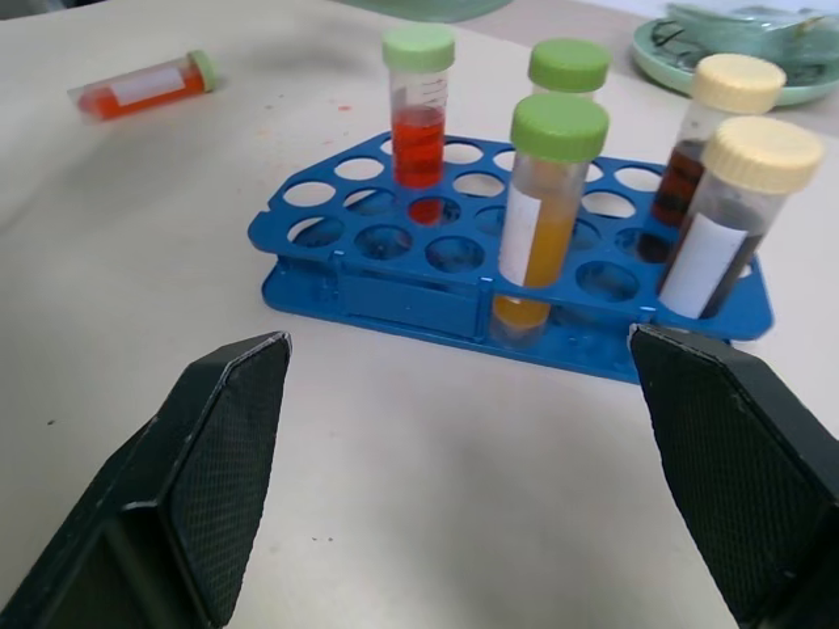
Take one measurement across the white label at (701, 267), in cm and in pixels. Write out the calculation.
Real span ~ 1.7 cm
Edges: (677, 257), (721, 276)
Apparent span = sqrt((721 - 677)**2 + (276 - 257)**2) = 48 px
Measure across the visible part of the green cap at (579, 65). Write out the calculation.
Real span ~ 3.3 cm
Edges: (530, 62), (607, 68)
Apparent span = sqrt((607 - 530)**2 + (68 - 62)**2) = 77 px
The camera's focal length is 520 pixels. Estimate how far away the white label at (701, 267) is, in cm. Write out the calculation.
Depth = focal length * real span / apparent span = 520 * 1.7 / 48 = 18.4 cm
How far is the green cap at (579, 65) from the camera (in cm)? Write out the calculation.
Depth = focal length * real span / apparent span = 520 * 3.3 / 77 = 22.3 cm
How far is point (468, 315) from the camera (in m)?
0.24
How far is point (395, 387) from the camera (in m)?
0.24
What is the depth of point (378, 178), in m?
0.29
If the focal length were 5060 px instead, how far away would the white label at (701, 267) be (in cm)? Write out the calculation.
Depth = focal length * real span / apparent span = 5060 * 1.7 / 48 = 179.2 cm
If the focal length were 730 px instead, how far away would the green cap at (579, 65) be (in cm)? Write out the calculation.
Depth = focal length * real span / apparent span = 730 * 3.3 / 77 = 31.3 cm
